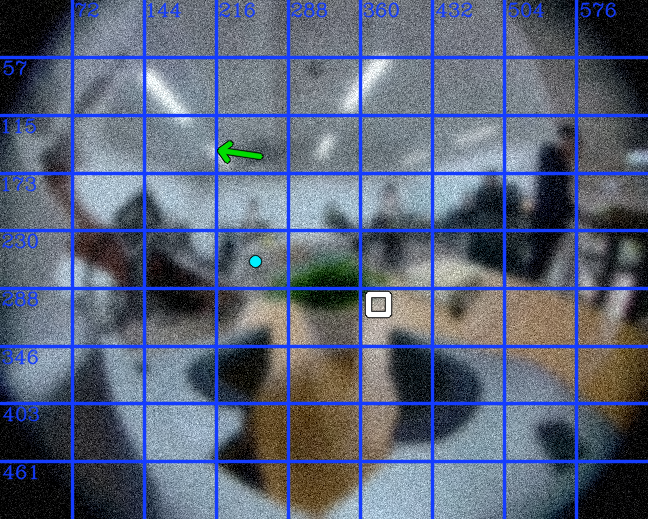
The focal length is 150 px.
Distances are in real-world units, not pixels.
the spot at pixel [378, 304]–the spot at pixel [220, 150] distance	163.2 in.
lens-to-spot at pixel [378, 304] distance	13.1 in.
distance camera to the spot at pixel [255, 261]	58.3 in.
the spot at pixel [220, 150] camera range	100.1 in.
